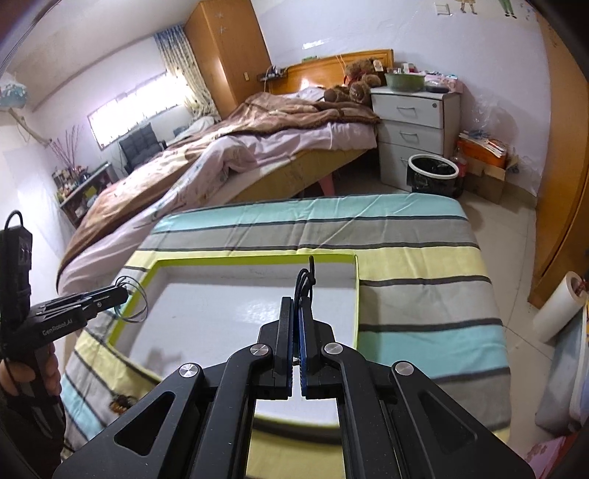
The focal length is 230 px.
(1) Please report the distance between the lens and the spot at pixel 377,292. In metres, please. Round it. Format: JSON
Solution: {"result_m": 0.21}
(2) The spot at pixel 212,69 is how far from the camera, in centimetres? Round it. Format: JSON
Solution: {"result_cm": 180}
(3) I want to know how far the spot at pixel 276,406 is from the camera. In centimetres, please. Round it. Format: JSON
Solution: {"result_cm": 15}
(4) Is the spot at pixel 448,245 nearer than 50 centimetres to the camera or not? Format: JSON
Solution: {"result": true}
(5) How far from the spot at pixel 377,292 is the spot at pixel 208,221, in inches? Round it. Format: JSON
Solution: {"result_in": 12}
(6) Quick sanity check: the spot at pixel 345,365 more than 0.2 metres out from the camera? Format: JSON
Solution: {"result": false}
